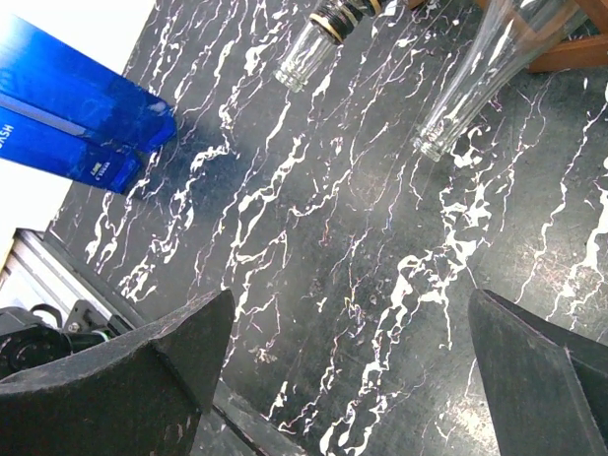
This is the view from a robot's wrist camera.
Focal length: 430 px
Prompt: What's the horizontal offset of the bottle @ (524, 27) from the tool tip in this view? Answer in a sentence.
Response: Taken left-right from the claw, the bottle @ (524, 27) is located 12.5 cm right.

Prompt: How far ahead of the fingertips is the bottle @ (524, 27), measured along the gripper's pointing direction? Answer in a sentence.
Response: Projected onto the approach axis, the distance from the fingertips to the bottle @ (524, 27) comes to 22.7 cm.

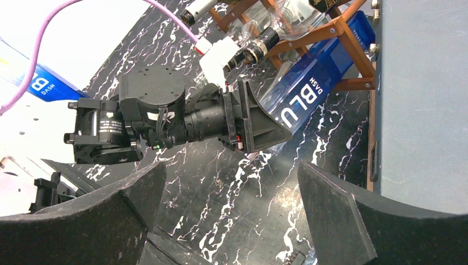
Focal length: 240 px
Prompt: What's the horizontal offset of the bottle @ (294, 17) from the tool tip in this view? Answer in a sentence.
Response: Taken left-right from the claw, the bottle @ (294, 17) is located 10.0 cm right.

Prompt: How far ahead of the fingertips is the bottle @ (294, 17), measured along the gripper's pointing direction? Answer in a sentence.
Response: Projected onto the approach axis, the distance from the fingertips to the bottle @ (294, 17) comes to 29.4 cm.

